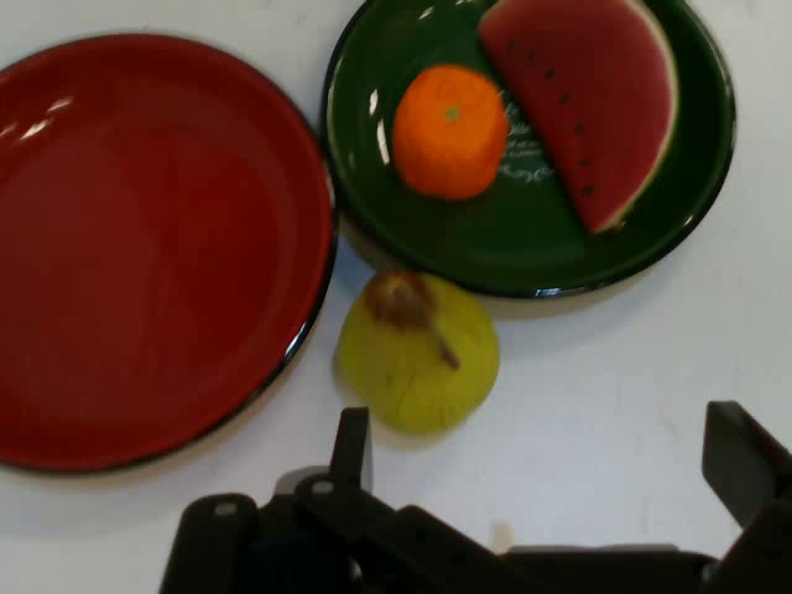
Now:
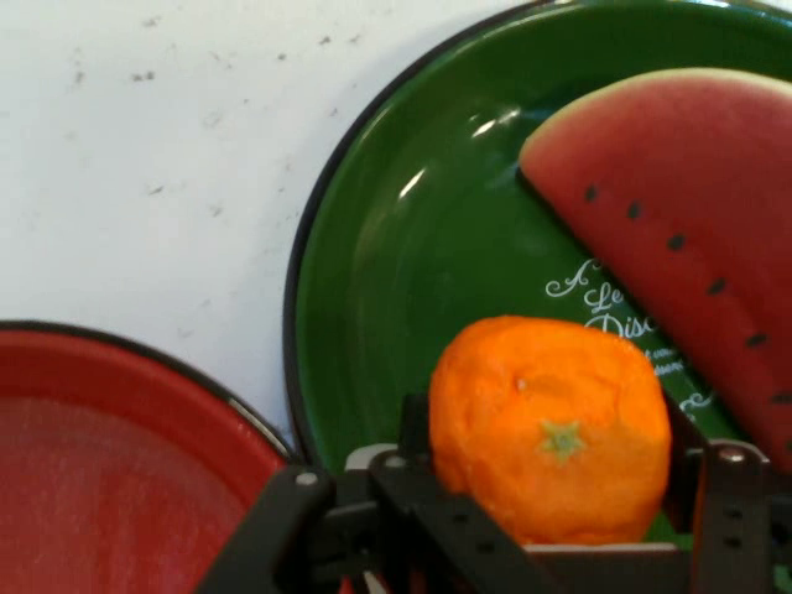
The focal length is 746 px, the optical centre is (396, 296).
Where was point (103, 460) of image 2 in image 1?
[209, 135]
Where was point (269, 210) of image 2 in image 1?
[328, 31]
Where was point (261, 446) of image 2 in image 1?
[300, 127]
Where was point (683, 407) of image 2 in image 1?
[536, 173]
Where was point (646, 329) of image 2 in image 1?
[527, 130]
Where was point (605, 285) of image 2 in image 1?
[510, 104]
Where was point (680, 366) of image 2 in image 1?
[540, 152]
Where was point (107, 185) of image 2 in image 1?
out of view
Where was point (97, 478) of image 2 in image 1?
[204, 145]
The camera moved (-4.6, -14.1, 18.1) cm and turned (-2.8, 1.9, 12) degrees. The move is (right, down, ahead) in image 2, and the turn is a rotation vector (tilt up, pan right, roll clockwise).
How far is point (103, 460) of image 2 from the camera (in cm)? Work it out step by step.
In image 1: (209, 135)
Lens distortion: small
Corrected for the turn = (209, 135) rotated by (2.8, -1.9, -12) degrees = (147, 141)
Parallax in y = 141 - 460 = -319 px
Pixels from centre = 141 - 296 = -155 px
Depth = (focal length × move down - pixels from centre × move ahead) / parallax = (746 × (-14.1) - (-155) × 18.1) / (-319) = (-10518.6 - (-2805.5)) / (-319) = -7713.1 / (-319) = 24.2 cm
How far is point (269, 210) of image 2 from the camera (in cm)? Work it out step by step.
In image 1: (328, 31)
Lens distortion: small
Corrected for the turn = (328, 31) rotated by (2.8, -1.9, -12) degrees = (243, 11)
Parallax in y = 11 - 210 = -199 px
Pixels from centre = 11 - 296 = -285 px
Depth = (focal length × move down - pixels from centre × move ahead) / parallax = (746 × (-14.1) - (-285) × 18.1) / (-199) = (-10518.6 - (-5158.5)) / (-199) = -5360.1 / (-199) = 26.9 cm
